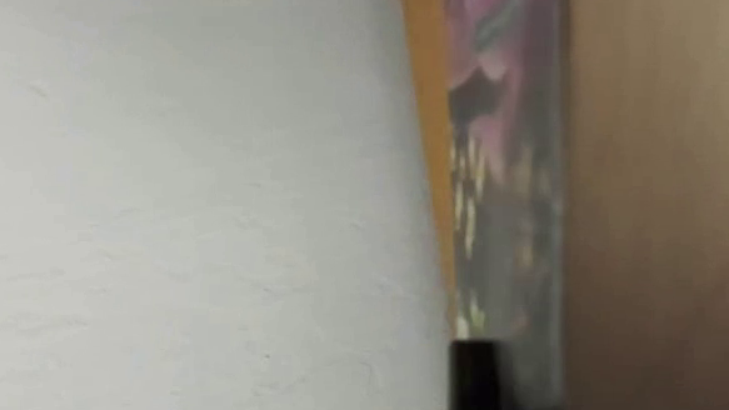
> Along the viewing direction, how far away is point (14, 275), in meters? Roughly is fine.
approx. 0.39 meters
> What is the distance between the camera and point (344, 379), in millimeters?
approx. 454 millimeters
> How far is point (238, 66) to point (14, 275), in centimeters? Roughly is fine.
approx. 13 centimeters
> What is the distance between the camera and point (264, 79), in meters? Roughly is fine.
approx. 0.43 meters
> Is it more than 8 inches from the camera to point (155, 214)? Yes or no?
yes
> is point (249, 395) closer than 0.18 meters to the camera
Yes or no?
no
